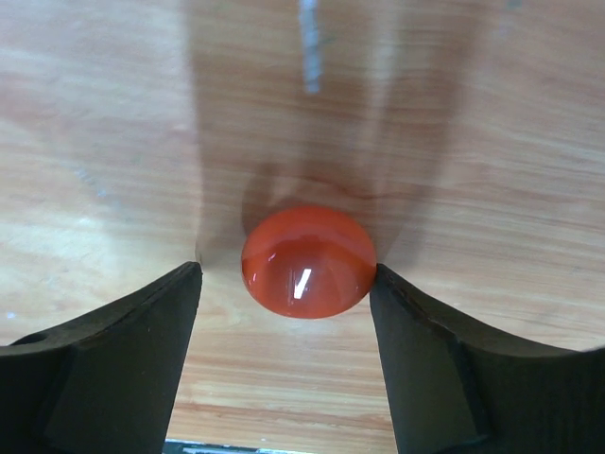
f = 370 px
* **depth reading for the point at (595, 333):** 6.9 inches.
* **camera depth of the point at (238, 305):** 6.8 inches.
* **the point at (552, 285) → the point at (587, 131) length:** 2.9 inches.
* **the point at (37, 330) distance from viewpoint:** 7.5 inches.
* **d(the point at (238, 305), the point at (595, 333)):** 6.8 inches.
